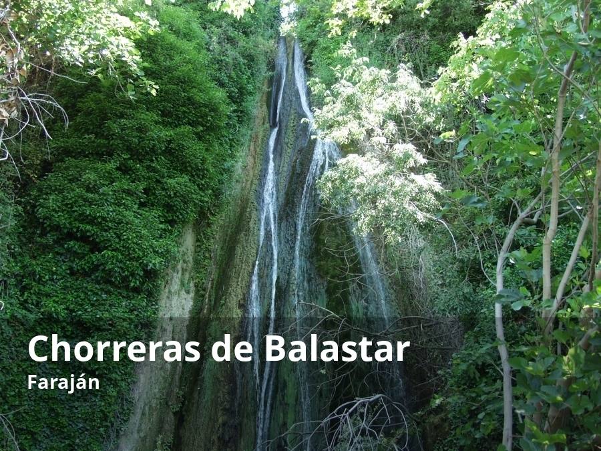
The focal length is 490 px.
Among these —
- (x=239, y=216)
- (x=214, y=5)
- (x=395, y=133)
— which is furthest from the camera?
(x=239, y=216)

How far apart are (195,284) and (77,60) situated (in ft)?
12.7

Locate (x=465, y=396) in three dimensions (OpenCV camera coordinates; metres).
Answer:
(1.64, 1.71, 4.93)

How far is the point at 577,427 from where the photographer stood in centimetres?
278

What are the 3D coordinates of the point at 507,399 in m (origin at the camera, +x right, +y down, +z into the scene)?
(1.23, 1.04, 2.95)

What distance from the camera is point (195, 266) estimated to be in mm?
8430

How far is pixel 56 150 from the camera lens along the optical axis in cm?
719

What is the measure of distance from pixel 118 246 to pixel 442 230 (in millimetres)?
4713

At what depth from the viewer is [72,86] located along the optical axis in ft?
25.8

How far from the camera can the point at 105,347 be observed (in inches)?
244

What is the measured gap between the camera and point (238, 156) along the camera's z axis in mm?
9672

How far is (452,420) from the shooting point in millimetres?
5180

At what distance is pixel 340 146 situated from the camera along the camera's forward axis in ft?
32.0

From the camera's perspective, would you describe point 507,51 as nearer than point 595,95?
Yes

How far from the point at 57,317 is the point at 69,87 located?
3.90 m

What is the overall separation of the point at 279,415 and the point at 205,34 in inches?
306

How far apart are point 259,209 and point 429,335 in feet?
13.4

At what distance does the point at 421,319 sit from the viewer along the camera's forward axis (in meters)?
7.03

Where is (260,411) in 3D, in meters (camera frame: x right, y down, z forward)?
(-0.61, 2.82, 7.48)

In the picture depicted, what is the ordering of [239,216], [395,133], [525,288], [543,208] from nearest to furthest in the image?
[525,288] → [543,208] → [395,133] → [239,216]

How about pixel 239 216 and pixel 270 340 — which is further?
pixel 239 216

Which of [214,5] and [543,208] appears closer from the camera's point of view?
[543,208]

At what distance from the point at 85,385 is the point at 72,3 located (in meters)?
4.53
